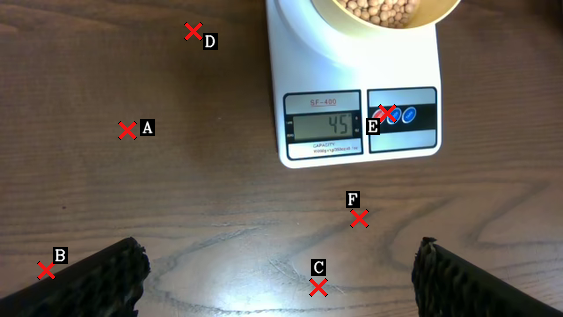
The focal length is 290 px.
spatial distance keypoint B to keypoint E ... 0.306 m
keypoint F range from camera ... 0.264 m
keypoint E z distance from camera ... 0.250 m
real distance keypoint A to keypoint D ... 0.101 m
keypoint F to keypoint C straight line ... 0.072 m
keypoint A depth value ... 0.233 m
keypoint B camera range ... 0.221 m
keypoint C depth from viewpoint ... 0.257 m
